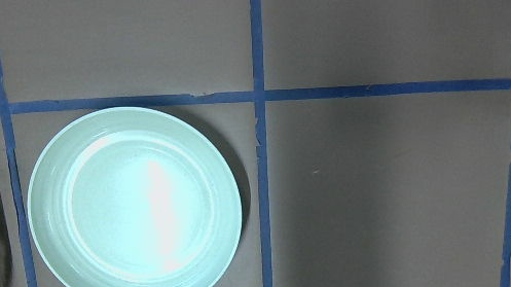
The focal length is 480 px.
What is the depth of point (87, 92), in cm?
44.2
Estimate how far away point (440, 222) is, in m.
0.47
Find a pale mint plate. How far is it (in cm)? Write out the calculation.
Position in the image: (136, 213)
Endpoints: (28, 209), (241, 209)
Span in pixels = 241 − 28 = 213 px
Physical span ≈ 19.8 cm
Depth = focal length × physical span ÷ span in pixels = 480 × 19.8 ÷ 213 = 44.6 cm
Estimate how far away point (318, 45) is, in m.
0.43
